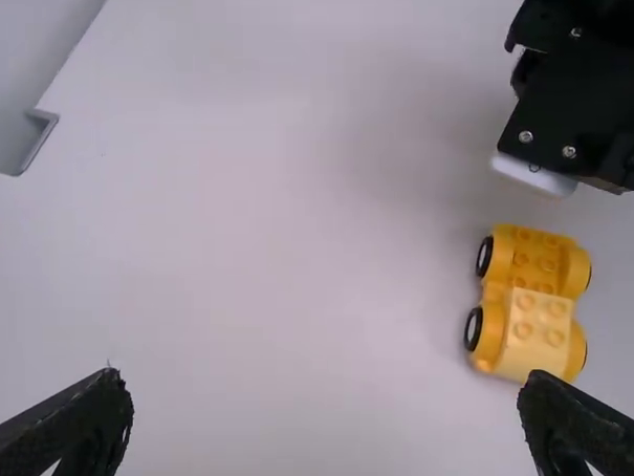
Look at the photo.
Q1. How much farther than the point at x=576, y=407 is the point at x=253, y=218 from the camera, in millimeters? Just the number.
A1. 229

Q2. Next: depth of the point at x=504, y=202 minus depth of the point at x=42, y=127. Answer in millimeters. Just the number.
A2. -78

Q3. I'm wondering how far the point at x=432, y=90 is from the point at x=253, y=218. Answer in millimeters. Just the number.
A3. 177

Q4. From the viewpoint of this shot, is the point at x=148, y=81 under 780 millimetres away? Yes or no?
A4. Yes

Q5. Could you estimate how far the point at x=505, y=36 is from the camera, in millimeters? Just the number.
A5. 344

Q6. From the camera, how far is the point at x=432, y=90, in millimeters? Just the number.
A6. 330

